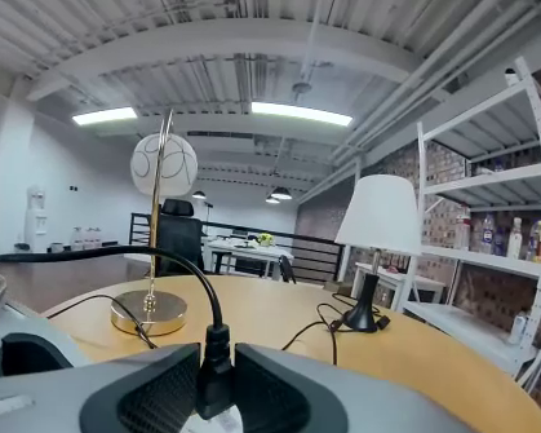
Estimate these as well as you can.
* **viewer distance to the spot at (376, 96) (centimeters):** 226.6
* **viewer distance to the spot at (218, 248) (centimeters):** 155.1
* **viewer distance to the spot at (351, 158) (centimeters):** 348.2
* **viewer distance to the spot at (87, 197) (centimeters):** 289.0
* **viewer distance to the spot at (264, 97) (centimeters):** 262.3
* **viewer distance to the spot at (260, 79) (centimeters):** 227.2
